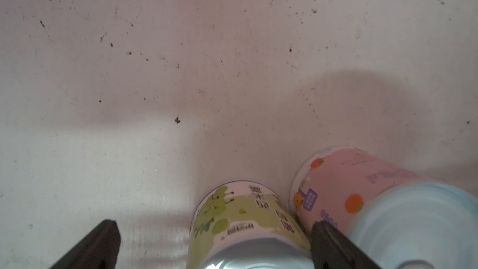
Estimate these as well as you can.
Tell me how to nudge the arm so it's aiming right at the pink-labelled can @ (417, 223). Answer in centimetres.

Right 9.2 cm / up 0.1 cm

